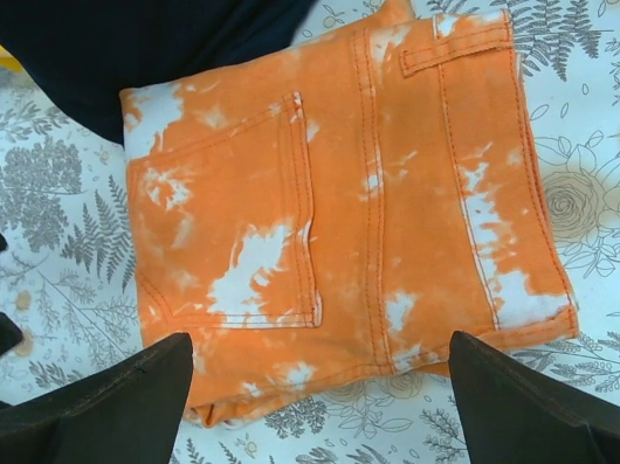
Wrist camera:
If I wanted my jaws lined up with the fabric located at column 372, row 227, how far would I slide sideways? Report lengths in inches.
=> I'd say 1.1 inches right.
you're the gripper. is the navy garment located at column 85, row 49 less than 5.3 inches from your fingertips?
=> no
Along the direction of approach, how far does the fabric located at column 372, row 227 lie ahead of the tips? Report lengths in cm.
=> Close to 11.8 centimeters.
